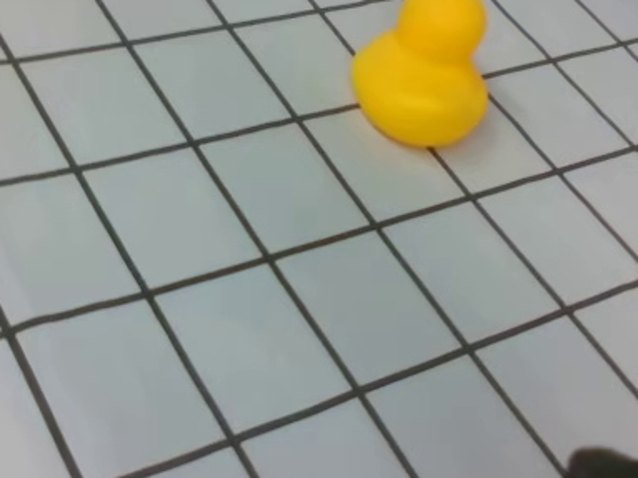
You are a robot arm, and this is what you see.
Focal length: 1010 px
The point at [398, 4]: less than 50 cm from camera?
yes
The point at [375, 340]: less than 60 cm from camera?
yes
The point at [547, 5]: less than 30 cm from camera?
no
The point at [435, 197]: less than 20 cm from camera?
no
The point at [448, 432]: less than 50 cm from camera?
yes
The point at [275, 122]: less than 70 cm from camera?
yes
